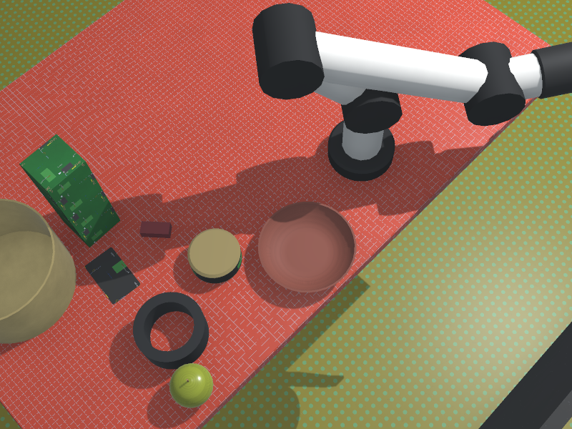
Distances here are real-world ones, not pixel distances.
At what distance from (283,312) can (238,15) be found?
60.3 cm

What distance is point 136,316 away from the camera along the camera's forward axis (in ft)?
3.52

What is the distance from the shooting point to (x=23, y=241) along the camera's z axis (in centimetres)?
118.0

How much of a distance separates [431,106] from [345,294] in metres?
0.79

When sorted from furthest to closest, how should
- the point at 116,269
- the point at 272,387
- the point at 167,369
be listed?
the point at 272,387 > the point at 116,269 > the point at 167,369

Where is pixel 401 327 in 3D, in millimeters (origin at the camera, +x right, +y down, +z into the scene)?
(307, 302, 1886)

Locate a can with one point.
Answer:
(214, 256)

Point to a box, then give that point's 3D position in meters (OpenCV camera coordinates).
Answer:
(71, 189), at (-0.312, -0.036, 1.028)

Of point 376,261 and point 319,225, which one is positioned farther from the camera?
point 376,261

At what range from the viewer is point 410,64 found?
0.99 metres

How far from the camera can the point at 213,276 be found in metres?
1.11

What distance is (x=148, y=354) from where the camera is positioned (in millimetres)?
1048

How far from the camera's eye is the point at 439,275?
1.94 m

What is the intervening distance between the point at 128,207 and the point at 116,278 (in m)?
0.13

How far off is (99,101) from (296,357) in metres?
0.89

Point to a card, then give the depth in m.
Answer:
[112, 275], 1.153 m

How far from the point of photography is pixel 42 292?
3.388 feet

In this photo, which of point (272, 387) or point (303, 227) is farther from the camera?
point (272, 387)

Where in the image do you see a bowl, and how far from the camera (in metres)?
(307, 247), 1.159 metres

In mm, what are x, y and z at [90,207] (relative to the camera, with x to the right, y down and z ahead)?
(-303, -11, 1098)

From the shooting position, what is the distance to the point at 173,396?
1027 millimetres
